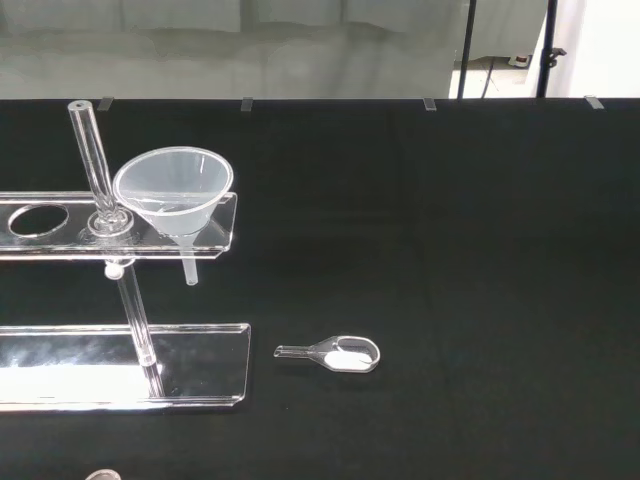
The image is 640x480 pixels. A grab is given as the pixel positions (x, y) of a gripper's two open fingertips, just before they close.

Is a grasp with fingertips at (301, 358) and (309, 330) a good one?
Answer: No

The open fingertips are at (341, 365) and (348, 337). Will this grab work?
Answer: Yes

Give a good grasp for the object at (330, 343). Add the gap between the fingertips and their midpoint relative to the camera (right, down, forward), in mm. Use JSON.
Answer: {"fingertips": [[345, 334], [345, 368]], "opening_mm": 45, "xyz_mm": [23, 113, 625]}

